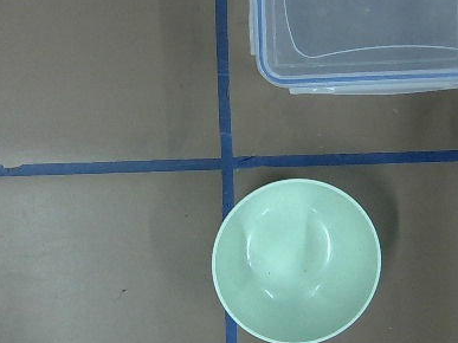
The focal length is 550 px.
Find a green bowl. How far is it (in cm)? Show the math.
Pixel: (297, 248)
Edge pixels: (212, 261), (380, 261)
Apparent size = 380 − 212 = 168 px
Actual size ≈ 13.2 cm
Distance from the camera = focal length × actual size ÷ apparent size = 550 × 13.2 ÷ 168 = 43.2 cm
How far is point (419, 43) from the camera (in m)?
0.400
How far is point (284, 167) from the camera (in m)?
0.480
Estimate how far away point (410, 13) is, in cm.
39.8
